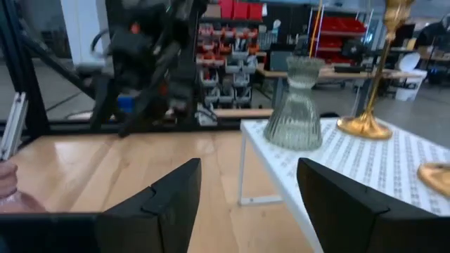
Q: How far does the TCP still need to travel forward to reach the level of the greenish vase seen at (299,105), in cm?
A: 16.2 centimeters ahead.
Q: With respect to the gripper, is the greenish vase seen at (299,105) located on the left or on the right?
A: Right!
